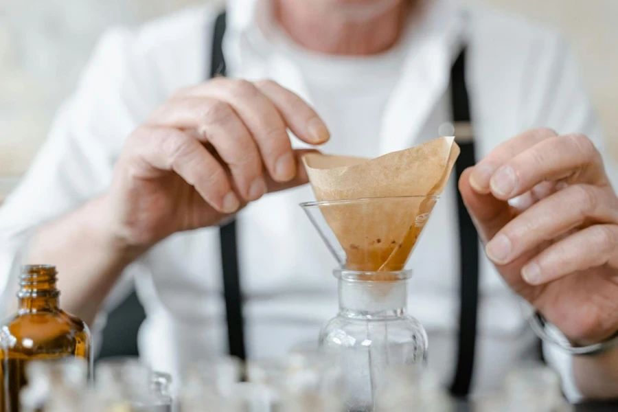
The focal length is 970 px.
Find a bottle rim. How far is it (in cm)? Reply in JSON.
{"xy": [372, 275], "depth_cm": 57.1}
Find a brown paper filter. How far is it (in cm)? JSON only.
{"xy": [381, 200], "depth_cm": 56.6}
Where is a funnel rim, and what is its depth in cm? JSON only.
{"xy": [367, 198], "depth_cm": 56.6}
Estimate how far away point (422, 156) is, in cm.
59.0
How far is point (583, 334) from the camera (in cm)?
71.9
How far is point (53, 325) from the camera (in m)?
0.542
